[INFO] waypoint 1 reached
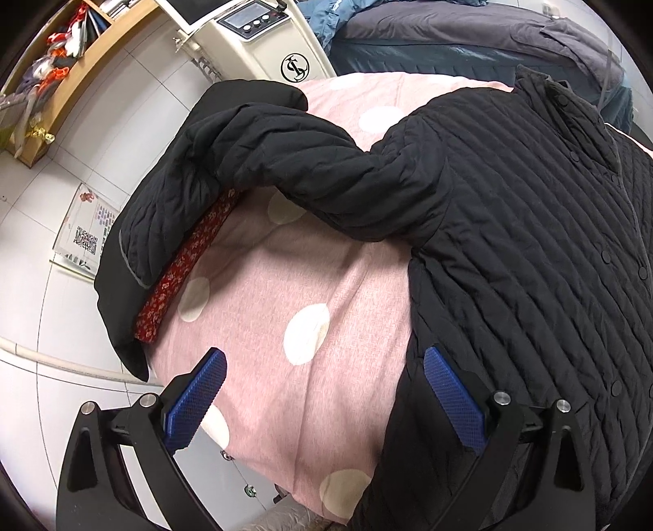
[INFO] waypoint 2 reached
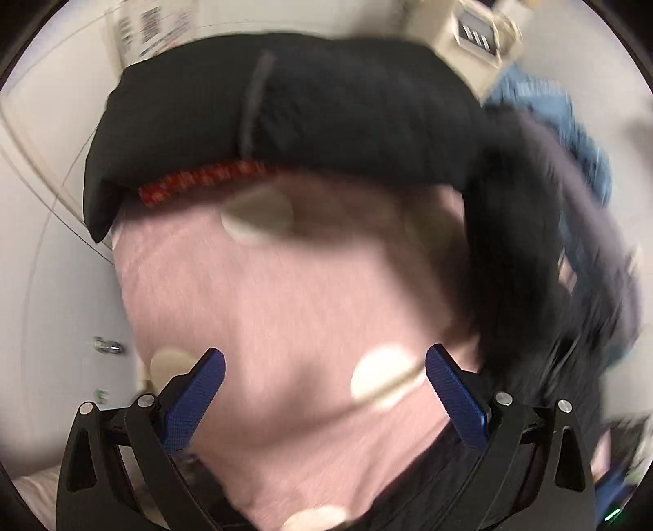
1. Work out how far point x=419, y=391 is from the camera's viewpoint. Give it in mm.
Roughly 216 millimeters.
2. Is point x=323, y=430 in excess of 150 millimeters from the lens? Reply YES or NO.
YES.
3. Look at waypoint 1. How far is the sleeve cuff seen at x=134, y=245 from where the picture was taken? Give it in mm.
Roughly 230 millimeters.
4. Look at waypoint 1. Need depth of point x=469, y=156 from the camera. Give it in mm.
Roughly 202 millimeters.
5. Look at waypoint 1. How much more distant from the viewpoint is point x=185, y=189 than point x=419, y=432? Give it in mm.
Roughly 45 millimeters.
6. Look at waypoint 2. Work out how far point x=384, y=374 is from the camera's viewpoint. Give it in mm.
Roughly 216 millimeters.
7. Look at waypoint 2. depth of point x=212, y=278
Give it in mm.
Roughly 205 millimeters.
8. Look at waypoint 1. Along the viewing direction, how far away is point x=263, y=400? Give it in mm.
Roughly 246 millimeters.
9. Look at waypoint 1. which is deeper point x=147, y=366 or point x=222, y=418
Point x=147, y=366.
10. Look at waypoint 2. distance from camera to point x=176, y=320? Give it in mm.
Roughly 186 millimeters.
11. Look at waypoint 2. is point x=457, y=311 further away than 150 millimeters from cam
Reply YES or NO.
YES.
